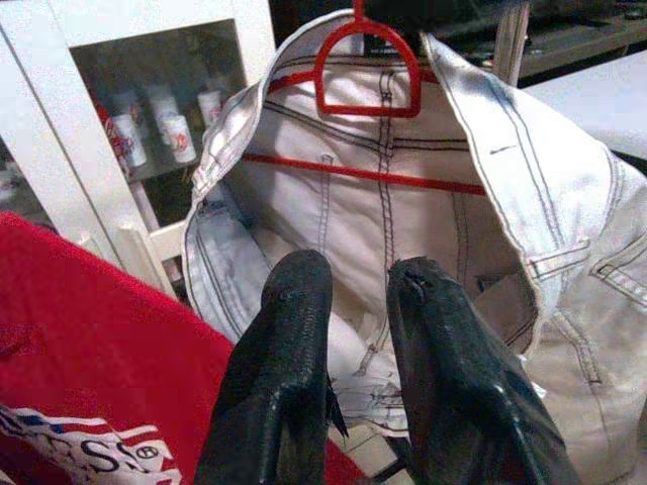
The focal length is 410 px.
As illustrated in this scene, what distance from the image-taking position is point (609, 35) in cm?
92.9

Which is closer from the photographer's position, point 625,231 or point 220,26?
point 625,231

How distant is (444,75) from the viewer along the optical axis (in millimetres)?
223

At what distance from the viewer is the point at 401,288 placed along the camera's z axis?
0.09 meters

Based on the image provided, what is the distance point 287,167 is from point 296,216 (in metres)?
0.05

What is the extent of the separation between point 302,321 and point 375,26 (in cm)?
22.6

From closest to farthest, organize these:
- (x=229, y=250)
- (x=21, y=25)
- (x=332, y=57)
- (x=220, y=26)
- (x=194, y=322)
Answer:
(x=194, y=322) < (x=332, y=57) < (x=229, y=250) < (x=21, y=25) < (x=220, y=26)

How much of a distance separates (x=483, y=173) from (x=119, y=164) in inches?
24.67

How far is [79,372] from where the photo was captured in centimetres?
20.8

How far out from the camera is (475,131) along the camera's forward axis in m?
0.21

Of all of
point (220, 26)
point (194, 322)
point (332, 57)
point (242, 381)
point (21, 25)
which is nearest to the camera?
point (242, 381)

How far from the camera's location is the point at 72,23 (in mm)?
534

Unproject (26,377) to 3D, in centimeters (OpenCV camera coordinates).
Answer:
(-15.5, 6.9, 21.1)

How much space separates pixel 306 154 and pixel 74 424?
0.777ft

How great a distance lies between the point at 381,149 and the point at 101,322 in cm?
20.8

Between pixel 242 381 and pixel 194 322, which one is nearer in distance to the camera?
pixel 242 381

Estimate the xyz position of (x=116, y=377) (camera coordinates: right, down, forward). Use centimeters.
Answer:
(-10.5, 6.6, 20.4)

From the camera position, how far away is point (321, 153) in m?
0.32

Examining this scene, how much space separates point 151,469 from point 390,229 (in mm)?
230

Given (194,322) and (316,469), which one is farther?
(194,322)

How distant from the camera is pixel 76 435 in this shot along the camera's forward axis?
0.24 m

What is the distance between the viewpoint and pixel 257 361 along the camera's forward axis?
0.212 feet

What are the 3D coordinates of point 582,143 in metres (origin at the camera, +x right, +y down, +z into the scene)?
(0.142, -0.056, 0.227)
